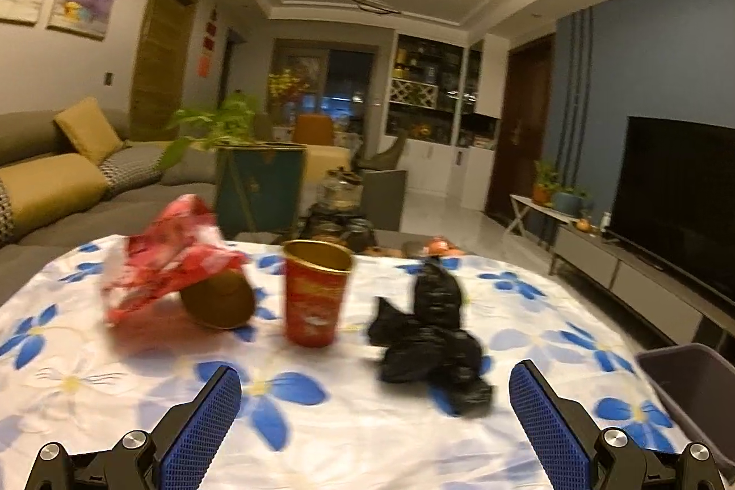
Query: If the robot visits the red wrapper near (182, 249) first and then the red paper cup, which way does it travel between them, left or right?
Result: right
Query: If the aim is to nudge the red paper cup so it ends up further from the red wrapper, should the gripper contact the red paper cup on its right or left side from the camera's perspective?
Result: left
